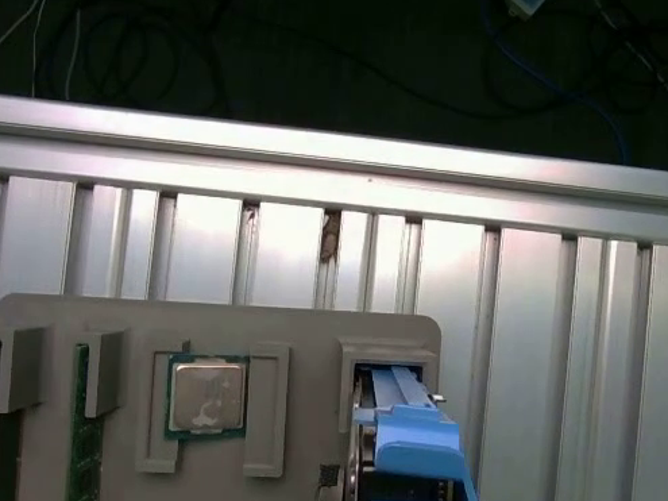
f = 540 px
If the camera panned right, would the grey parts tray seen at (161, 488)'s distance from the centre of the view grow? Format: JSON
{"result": "yes"}
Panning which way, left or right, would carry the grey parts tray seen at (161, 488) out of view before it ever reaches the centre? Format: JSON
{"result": "right"}
